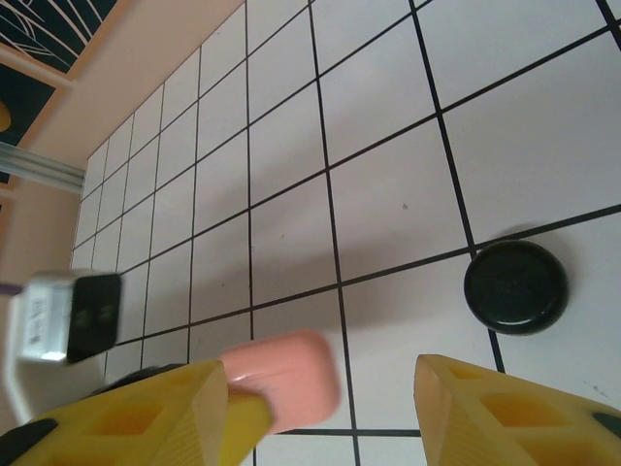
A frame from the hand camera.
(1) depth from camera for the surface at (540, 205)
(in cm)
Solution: about 21.0 centimeters
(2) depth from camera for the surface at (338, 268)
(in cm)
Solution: about 29.3 centimeters
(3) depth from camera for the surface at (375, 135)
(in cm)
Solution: about 29.8 centimeters
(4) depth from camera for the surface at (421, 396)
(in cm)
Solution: about 8.7 centimeters
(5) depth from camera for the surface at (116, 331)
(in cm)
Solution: about 20.4 centimeters
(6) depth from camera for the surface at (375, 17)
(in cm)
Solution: about 32.8 centimeters
